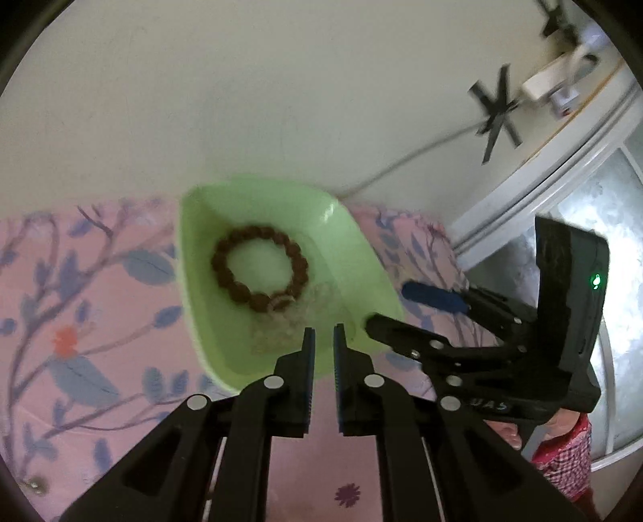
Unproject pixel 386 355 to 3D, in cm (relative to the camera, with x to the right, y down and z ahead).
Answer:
(6.8, 8.8, 24.8)

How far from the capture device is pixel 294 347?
0.199 m

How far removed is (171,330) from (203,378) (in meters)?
0.044

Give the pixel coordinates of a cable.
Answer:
(402,161)

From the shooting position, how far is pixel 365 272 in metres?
0.243

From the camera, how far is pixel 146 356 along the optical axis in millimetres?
138

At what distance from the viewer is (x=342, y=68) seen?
0.459ft

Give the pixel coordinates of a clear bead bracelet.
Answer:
(289, 325)

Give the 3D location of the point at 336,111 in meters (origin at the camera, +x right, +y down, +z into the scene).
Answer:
(0.012, -0.141, 0.180)

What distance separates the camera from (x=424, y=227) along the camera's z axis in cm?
44.0

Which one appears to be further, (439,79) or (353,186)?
(353,186)

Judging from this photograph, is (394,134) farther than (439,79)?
Yes

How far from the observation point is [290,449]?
15.4 cm

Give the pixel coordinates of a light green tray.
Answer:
[354,257]

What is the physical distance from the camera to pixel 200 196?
0.181m

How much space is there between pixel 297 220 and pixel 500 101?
30.7cm

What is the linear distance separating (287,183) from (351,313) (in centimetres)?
14.8

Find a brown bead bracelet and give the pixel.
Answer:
[259, 267]

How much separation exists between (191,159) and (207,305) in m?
0.124

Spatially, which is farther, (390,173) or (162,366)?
(390,173)

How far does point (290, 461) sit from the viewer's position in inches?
5.85
